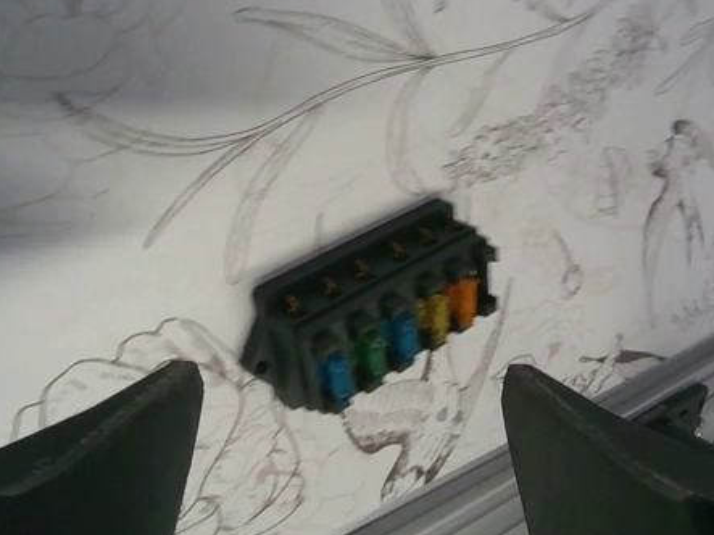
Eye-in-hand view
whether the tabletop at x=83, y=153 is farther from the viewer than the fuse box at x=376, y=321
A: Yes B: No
B
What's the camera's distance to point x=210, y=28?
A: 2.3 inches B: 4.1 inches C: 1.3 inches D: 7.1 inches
D
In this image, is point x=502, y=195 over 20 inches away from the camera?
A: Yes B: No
B
